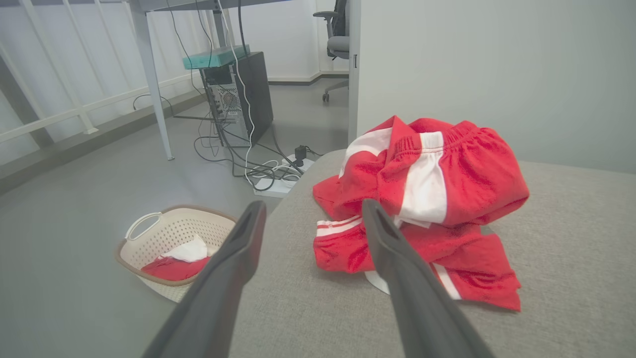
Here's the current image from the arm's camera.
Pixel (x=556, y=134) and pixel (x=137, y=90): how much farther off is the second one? by 44.5 in
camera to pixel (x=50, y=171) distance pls The camera is 56.7 in from pixel (x=50, y=171).
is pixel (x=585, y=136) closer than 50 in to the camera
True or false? true
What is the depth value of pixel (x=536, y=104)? Roughly 23.3 in.
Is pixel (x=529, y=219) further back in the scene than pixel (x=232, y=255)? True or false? true
